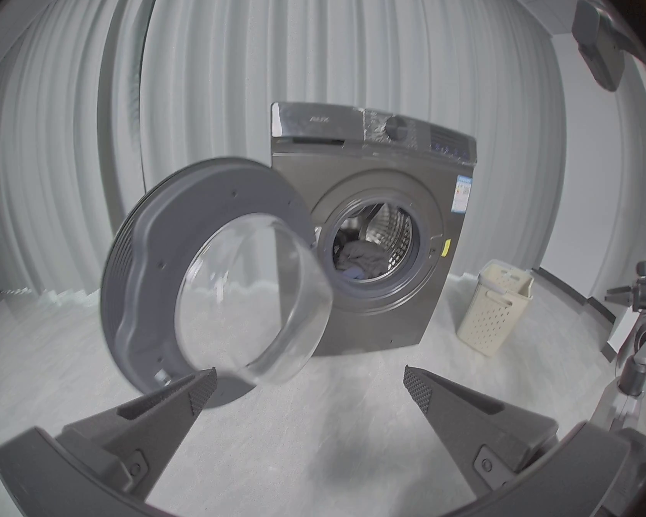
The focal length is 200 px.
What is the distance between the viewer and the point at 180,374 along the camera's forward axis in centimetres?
20.4

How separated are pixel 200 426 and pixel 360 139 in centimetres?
92.2

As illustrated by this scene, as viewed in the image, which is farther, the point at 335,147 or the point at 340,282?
the point at 340,282

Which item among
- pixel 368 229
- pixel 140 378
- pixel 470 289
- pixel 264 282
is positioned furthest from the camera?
pixel 470 289

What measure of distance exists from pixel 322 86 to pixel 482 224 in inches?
55.23

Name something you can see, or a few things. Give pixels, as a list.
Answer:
- plain white wall panel (590, 205)
- dark baseboard (563, 288)

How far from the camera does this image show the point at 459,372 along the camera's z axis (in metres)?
0.67

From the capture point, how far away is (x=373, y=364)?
72.8 cm

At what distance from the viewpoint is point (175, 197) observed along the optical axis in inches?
6.76

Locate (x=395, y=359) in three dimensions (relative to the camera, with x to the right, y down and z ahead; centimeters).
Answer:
(30.7, 41.1, 75.1)

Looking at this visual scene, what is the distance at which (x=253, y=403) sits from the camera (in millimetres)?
537

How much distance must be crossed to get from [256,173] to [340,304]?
1.583ft

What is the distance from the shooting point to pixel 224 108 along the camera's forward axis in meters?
0.72

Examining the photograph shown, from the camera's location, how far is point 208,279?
22.3 centimetres

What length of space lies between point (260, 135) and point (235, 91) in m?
0.25

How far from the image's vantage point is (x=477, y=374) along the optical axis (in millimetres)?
651

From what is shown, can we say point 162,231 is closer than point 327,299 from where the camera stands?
Yes

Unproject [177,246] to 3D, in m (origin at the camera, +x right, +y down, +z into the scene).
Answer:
(-0.156, -0.015, 0.182)
